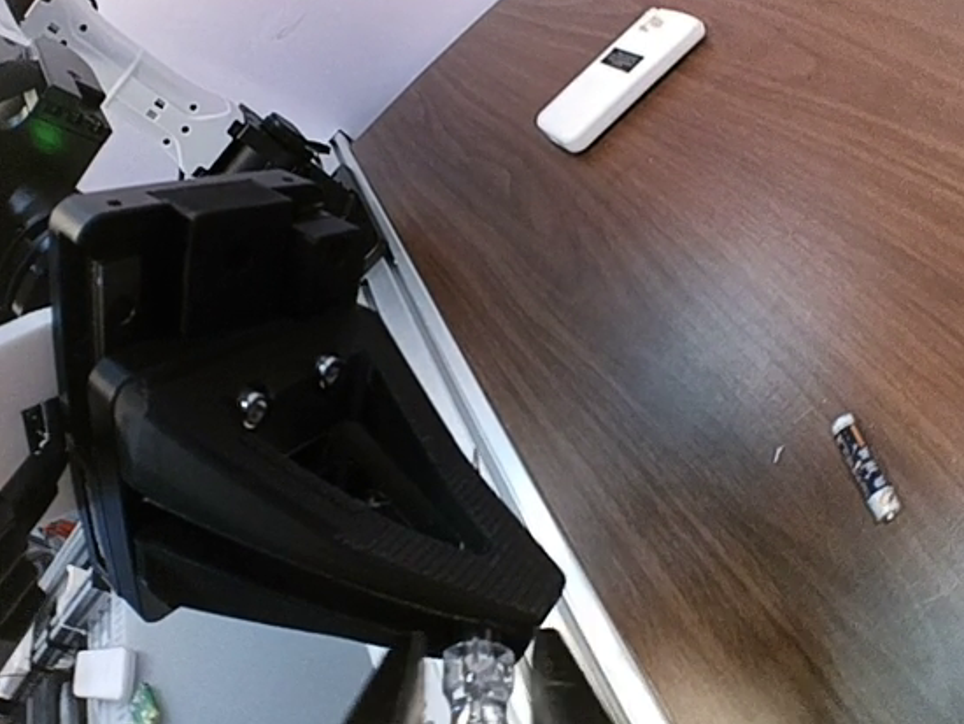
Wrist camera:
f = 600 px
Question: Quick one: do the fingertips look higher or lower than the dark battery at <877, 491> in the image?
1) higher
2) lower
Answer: 2) lower

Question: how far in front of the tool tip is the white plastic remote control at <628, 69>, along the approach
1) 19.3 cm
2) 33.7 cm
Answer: 2) 33.7 cm

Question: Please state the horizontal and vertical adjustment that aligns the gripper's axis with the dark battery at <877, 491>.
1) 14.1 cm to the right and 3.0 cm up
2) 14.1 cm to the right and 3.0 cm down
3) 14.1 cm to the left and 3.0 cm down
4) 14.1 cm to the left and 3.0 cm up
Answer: 2) 14.1 cm to the right and 3.0 cm down

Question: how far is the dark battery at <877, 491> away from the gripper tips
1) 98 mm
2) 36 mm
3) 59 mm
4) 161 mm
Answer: 4) 161 mm

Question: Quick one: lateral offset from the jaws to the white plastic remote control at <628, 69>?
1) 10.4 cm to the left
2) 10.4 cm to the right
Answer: 2) 10.4 cm to the right

